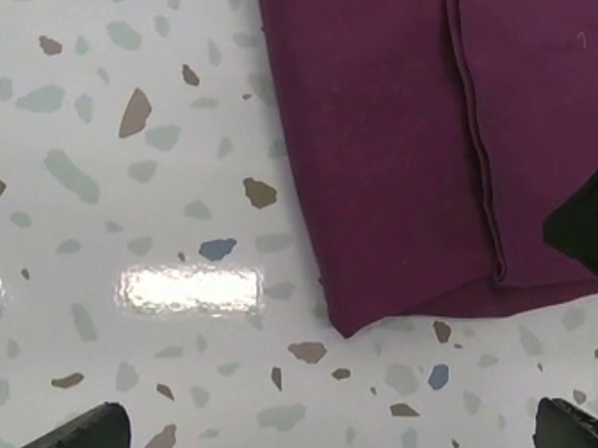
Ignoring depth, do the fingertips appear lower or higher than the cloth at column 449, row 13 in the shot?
The fingertips are lower in the shot.

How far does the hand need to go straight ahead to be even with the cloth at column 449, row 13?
Around 28.8 centimetres forward.

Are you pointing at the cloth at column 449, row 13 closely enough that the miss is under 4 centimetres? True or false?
false

